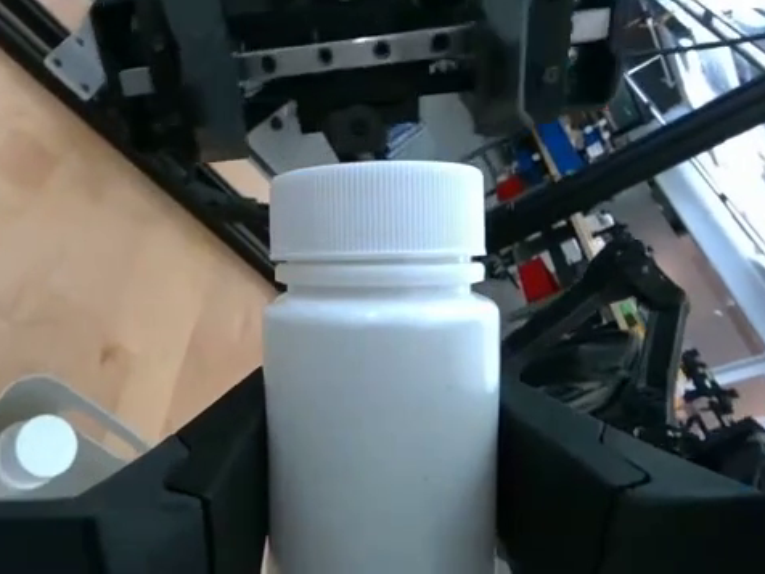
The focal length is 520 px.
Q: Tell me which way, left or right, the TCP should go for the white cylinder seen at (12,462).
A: left
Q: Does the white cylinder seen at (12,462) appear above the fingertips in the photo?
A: no
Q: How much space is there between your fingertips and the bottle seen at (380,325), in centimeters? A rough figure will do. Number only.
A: 4
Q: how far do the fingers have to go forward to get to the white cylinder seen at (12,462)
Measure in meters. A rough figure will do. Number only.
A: 0.14
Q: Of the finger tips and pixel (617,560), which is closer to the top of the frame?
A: the finger tips
